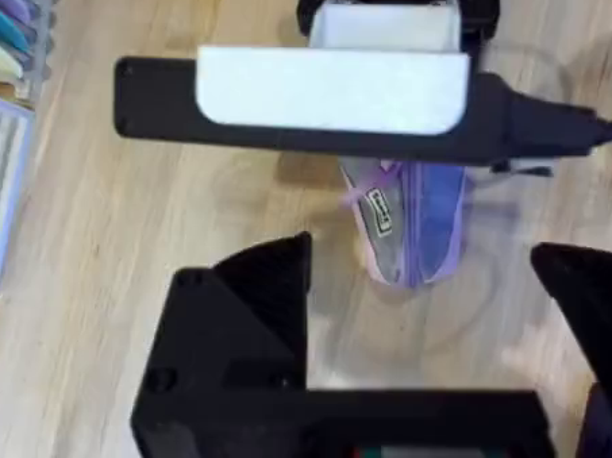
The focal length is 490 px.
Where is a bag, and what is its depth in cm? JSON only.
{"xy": [404, 199], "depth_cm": 33.4}
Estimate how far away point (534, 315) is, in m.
0.39
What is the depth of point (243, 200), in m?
0.44
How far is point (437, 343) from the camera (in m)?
0.40
